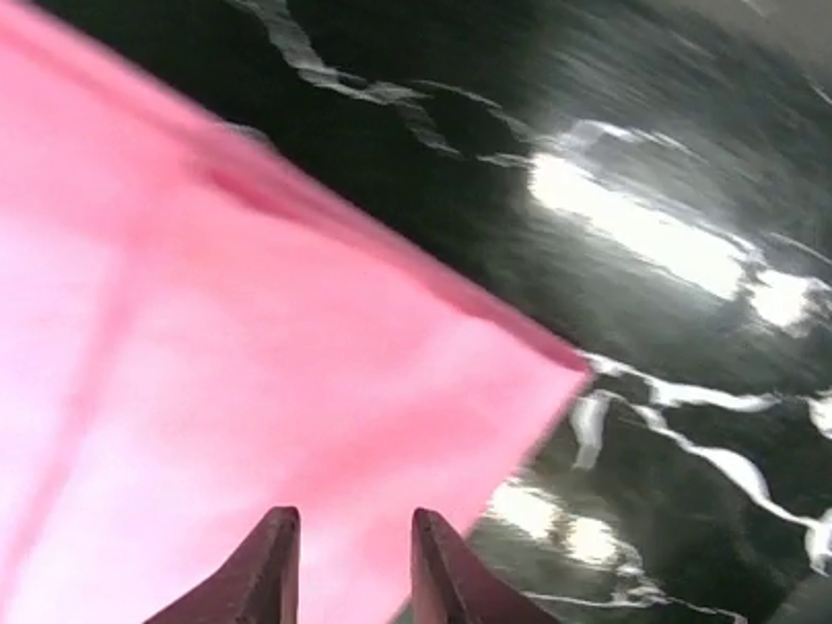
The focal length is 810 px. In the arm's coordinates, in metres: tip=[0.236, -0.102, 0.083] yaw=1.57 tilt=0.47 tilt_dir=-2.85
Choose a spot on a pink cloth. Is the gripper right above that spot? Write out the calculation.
Pink cloth: at (36, 330)
Spot straight below the gripper: (394, 387)
Gap right in the picture ~ -0.097 m
Gap up in the picture ~ 0.013 m
Picture right, in the arm's axes = (cos(yaw), sin(yaw)) = (cos(1.57), sin(1.57)) = (0.001, 1.000)
Picture up, in the arm's axes = (-sin(yaw), cos(yaw)) = (-1.000, 0.001)
Move = gap right * picture right + gap up * picture up = -0.097 * (0.001, 1.000) + 0.013 * (-1.000, 0.001) = (-0.013, -0.097) m
Goal = tip + move = (0.236, -0.102) + (-0.013, -0.097) = (0.223, -0.199) m
Length of the move = sqrt((-0.013)**2 + (-0.097)**2) = 0.098 m
Lined up (within 0.02 m)? 0.098 >= 0.02, so no
